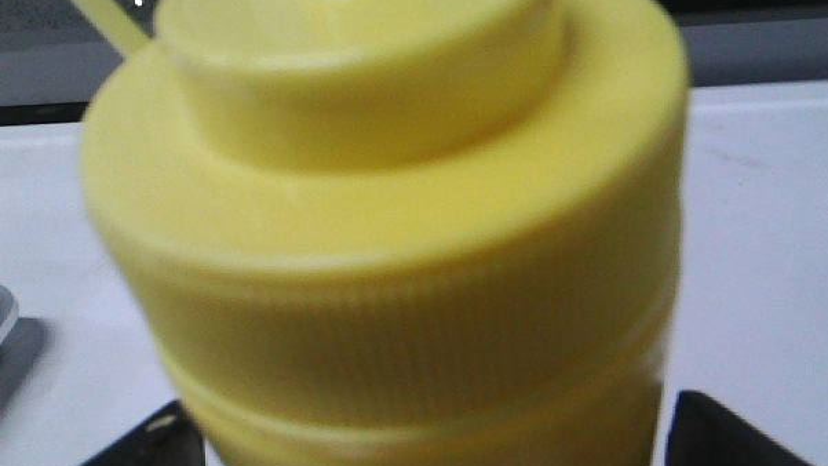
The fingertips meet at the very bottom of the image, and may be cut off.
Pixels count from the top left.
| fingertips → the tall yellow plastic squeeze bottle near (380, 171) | 0.071 m |
